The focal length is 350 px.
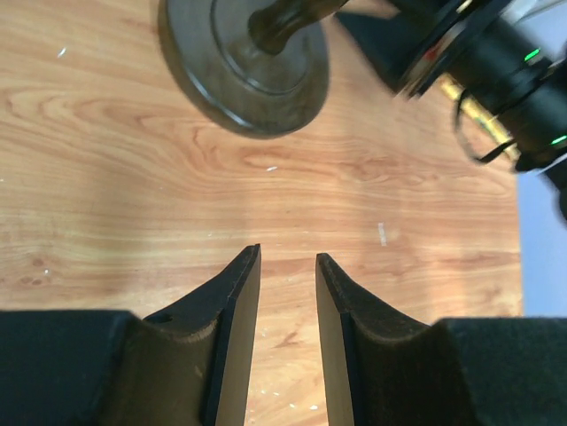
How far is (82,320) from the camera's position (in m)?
0.034

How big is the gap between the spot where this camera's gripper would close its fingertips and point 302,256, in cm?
16.7

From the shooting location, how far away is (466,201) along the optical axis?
50.0 cm

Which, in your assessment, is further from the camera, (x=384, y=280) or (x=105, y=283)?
(x=384, y=280)

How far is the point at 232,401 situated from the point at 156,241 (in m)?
0.178

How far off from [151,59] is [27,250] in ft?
0.491

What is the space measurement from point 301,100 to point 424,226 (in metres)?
0.238

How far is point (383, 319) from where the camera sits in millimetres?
78

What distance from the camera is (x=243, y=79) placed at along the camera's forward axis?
0.260 metres

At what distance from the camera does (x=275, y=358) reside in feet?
0.956

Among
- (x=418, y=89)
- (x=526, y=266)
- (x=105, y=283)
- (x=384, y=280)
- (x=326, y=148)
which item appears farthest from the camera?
(x=526, y=266)

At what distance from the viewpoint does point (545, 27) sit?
0.636 m

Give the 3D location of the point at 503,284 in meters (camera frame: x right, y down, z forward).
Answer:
(0.349, 0.111, 0.556)

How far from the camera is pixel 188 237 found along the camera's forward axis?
0.254 metres

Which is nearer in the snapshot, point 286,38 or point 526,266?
point 286,38

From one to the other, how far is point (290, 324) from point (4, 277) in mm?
204

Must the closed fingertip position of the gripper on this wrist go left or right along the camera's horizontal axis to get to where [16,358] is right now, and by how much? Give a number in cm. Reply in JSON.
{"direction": "left", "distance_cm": 2.4}

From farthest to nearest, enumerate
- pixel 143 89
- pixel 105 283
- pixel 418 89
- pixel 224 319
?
pixel 418 89 > pixel 143 89 > pixel 105 283 > pixel 224 319

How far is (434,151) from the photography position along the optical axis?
0.457 meters

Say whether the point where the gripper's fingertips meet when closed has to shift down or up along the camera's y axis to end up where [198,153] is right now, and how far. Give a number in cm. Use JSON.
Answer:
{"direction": "up", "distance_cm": 6.6}

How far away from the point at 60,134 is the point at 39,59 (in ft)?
0.148

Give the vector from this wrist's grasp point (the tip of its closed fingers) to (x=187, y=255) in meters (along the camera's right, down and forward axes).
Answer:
(-0.074, 0.010, 0.103)

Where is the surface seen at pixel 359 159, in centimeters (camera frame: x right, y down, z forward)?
(7.5, -6.0, 36.9)

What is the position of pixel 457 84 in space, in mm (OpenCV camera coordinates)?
(134, -104, 273)

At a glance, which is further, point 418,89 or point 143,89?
point 418,89

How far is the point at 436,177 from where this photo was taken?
45.5 cm

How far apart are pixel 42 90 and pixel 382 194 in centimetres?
31.6
